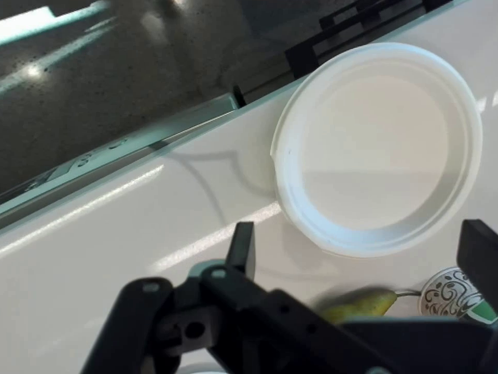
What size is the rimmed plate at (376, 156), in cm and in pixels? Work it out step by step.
Physical size ≈ 21.7 cm
Edges: (301, 231), (453, 68)
Size in the image = sqrt((453 - 301)^2 + (231 - 68)^2) = 223 px
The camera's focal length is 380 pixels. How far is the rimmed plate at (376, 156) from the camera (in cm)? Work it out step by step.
Depth = focal length * physical size / size in the image = 380 * 21.7 / 223 = 37.0 cm
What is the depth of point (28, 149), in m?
1.14
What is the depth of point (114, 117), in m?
1.17
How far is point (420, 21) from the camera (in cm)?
36.7
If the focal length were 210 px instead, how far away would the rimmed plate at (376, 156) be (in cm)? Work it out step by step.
Depth = focal length * physical size / size in the image = 210 * 21.7 / 223 = 20.4 cm
